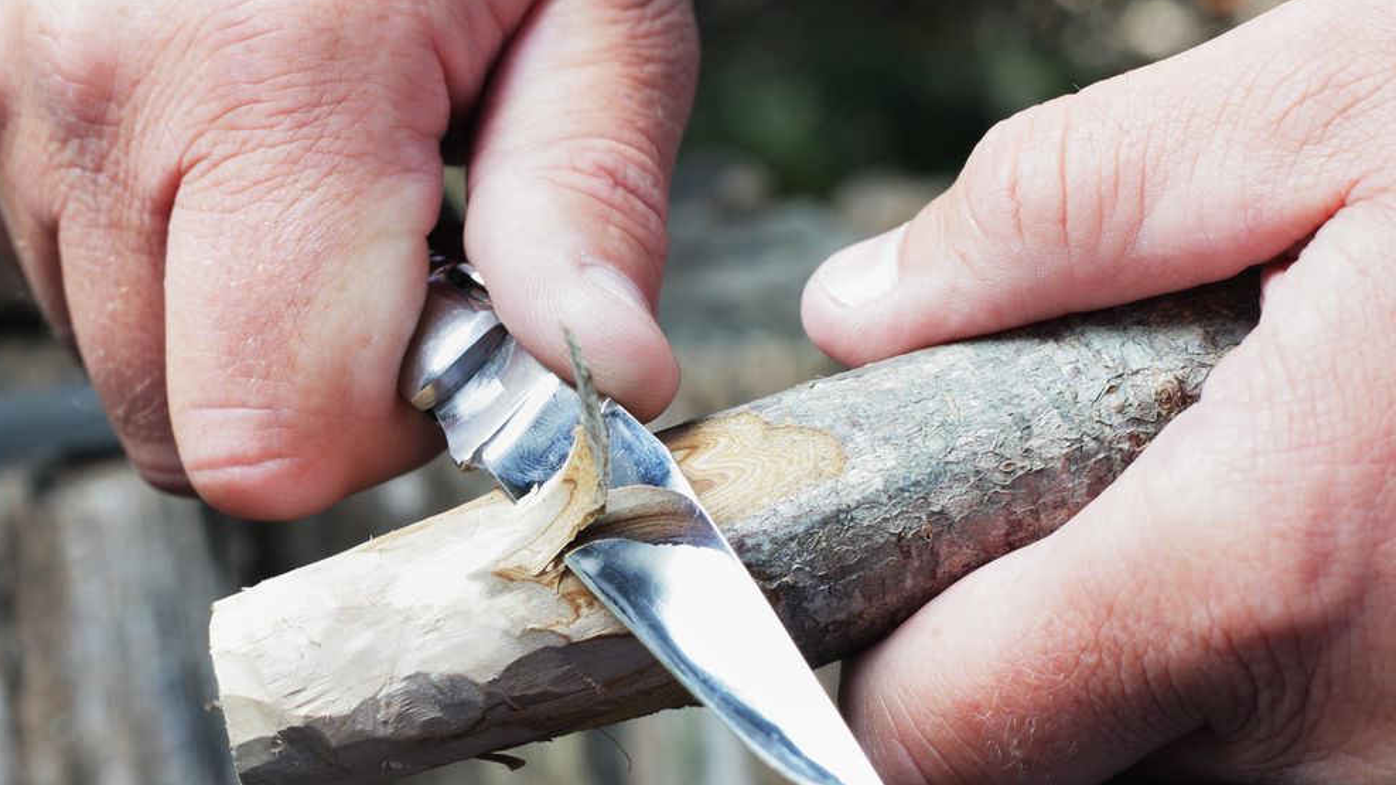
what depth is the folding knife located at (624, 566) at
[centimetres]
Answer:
31 cm
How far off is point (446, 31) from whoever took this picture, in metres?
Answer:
0.36 m
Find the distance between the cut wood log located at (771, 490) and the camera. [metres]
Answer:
0.31 m
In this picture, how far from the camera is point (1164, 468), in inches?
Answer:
12 in
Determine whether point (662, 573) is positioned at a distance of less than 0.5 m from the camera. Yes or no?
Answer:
yes
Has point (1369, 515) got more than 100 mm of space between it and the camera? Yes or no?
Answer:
yes
